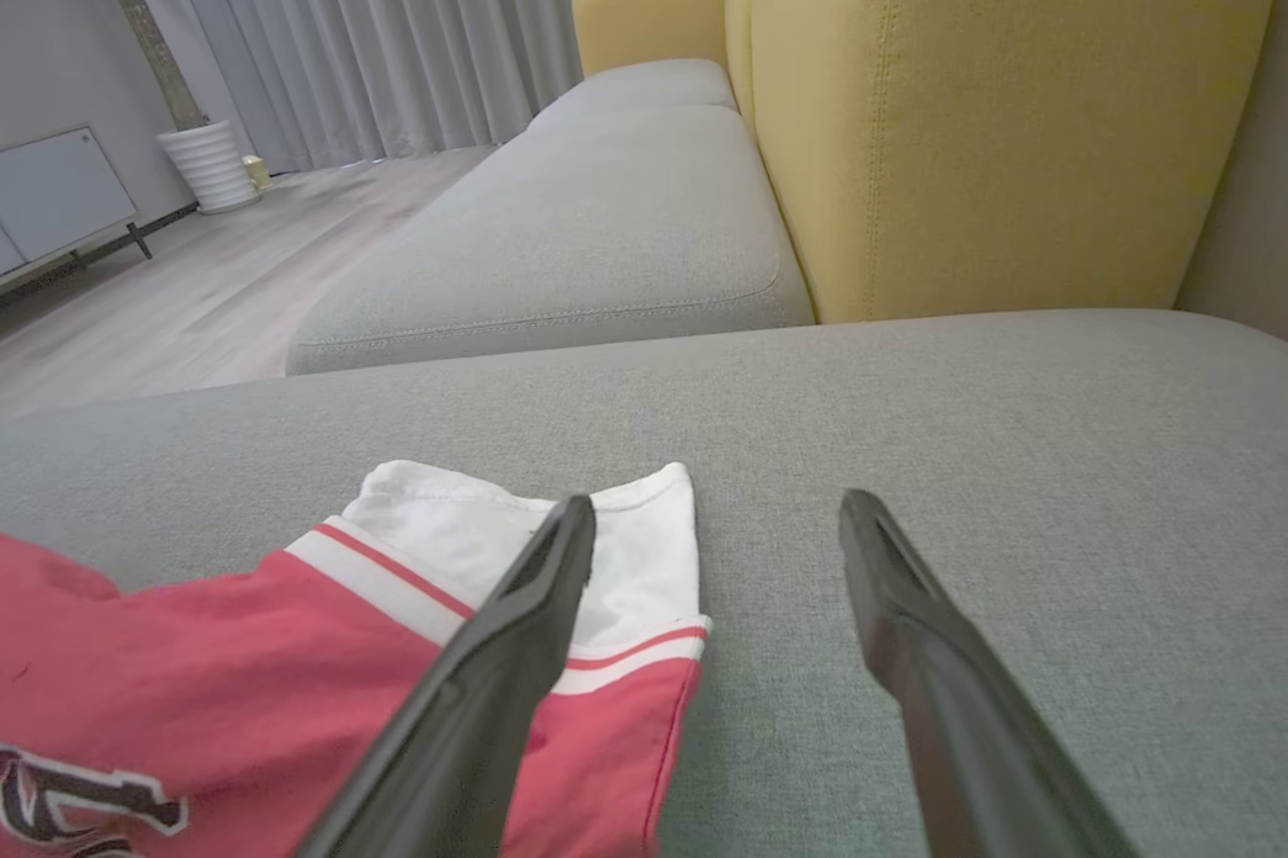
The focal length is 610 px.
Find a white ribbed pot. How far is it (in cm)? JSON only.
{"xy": [200, 147], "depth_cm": 269.8}
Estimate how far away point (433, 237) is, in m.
0.738
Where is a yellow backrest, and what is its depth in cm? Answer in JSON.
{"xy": [995, 110], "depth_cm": 43.3}
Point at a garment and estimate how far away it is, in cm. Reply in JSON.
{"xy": [150, 724], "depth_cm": 13.8}
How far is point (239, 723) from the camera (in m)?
0.146
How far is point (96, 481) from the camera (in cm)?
35.7
